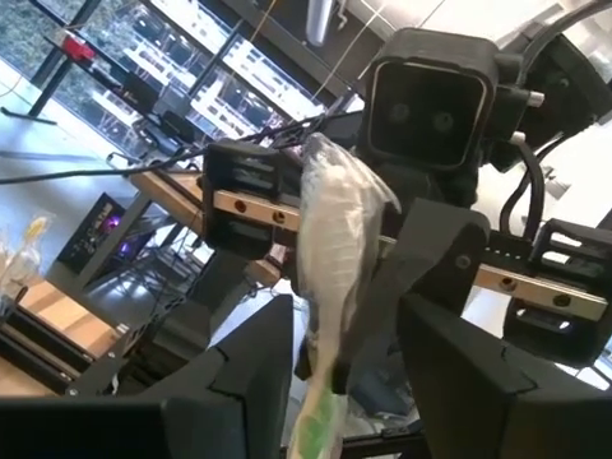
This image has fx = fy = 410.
1. What's the distance from my viewpoint to point (469, 92)?
1: 339 mm 2: 711 mm 3: 1490 mm 4: 162 mm
4: 162 mm
2. Report the depth value at point (485, 245).
1: 40 mm 2: 78 mm 3: 154 mm
3: 154 mm
3. Which one's further back, point (483, 360) or point (105, 273)?
1: point (105, 273) 2: point (483, 360)
1: point (105, 273)
4. How far is point (296, 61) located from point (519, 49)?
1: 2068 mm 2: 3975 mm
2: 3975 mm
5. How far does point (519, 49) lie from the point of view of this shot?
1: 111 mm 2: 212 mm
2: 212 mm
6. Compute the depth of point (296, 61) in camera coordinates.
1: 2475 mm 2: 6124 mm 3: 1573 mm 4: 3893 mm
4: 3893 mm
